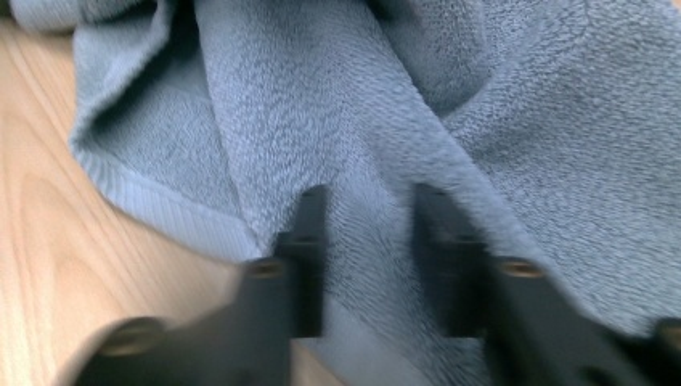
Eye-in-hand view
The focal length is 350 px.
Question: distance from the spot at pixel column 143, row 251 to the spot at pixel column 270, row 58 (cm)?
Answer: 7.5

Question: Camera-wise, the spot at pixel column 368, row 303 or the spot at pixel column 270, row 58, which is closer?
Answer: spot at pixel column 368, row 303

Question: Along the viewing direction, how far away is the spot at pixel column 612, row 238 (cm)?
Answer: 9.5

